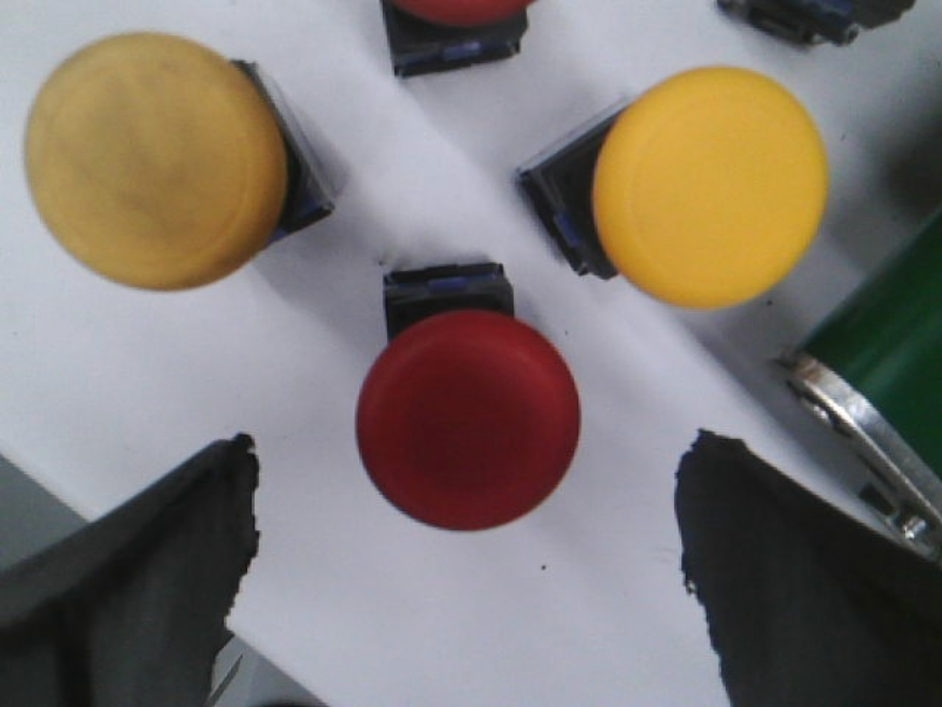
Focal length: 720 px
In the gripper's forward direction, the gap from the tips to the red button at (468, 401) measures 11mm.
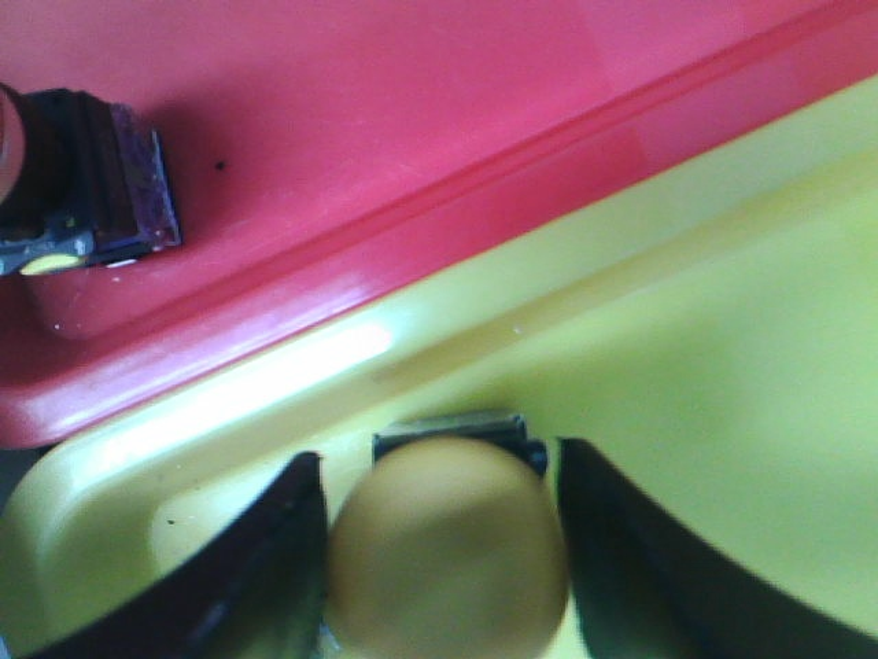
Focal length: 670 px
In the gripper's forward direction, the gap from the tips to the red tray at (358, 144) measures 99mm.
